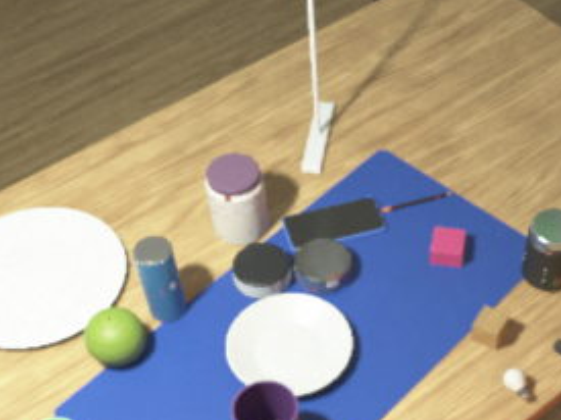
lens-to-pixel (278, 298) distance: 5 ft
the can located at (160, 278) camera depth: 5 ft
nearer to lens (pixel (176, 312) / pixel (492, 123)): pixel (176, 312)
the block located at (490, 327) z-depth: 5 ft
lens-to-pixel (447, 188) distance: 5 ft
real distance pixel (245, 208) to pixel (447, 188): 1 ft
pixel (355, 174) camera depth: 5 ft
